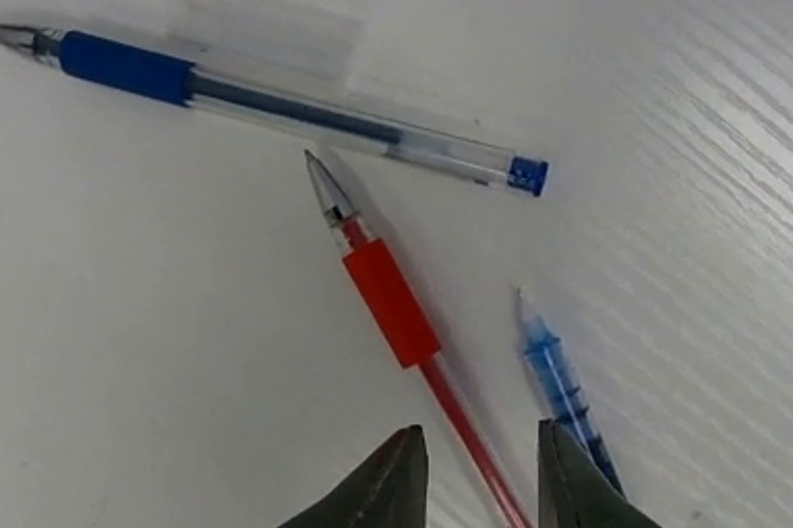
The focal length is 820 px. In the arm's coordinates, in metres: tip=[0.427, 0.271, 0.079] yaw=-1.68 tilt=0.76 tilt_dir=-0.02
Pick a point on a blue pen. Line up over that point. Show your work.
Blue pen: pixel (116, 65)
Going straight down, the gripper lands at: (505, 393)
Offset right in the image ≈ -0.086 m
Offset up in the image ≈ 0.077 m
Image right, in the arm's axes = (cos(yaw), sin(yaw)) = (cos(-1.68), sin(-1.68)) = (-0.109, -0.994)
Image up, in the arm's axes = (-sin(yaw), cos(yaw)) = (0.994, -0.109)
Move = offset right × image right + offset up × image up = -0.086 × (-0.109, -0.994) + 0.077 × (0.994, -0.109) = (0.086, 0.077) m
New position = tip + move = (0.427, 0.271) + (0.086, 0.077) = (0.513, 0.348) m
Length of the move = √(0.086² + 0.077²) = 0.115 m
Lined up before moving (within 0.02 m)? 0.115 ≥ 0.02, so no
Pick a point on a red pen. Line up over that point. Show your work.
Red pen: pixel (369, 261)
Going straight down, the gripper lands at: (505, 393)
Offset right in the image ≈ -0.030 m
Offset up in the image ≈ 0.032 m
Image right, in the arm's axes = (cos(yaw), sin(yaw)) = (cos(-1.68), sin(-1.68)) = (-0.109, -0.994)
Image up, in the arm's axes = (-sin(yaw), cos(yaw)) = (0.994, -0.109)
Move = offset right × image right + offset up × image up = -0.030 × (-0.109, -0.994) + 0.032 × (0.994, -0.109) = (0.035, 0.026) m
New position = tip + move = (0.427, 0.271) + (0.035, 0.026) = (0.462, 0.297) m
Length of the move = √(0.035² + 0.026²) = 0.044 m
Lined up before moving (within 0.02 m)? 0.044 ≥ 0.02, so no
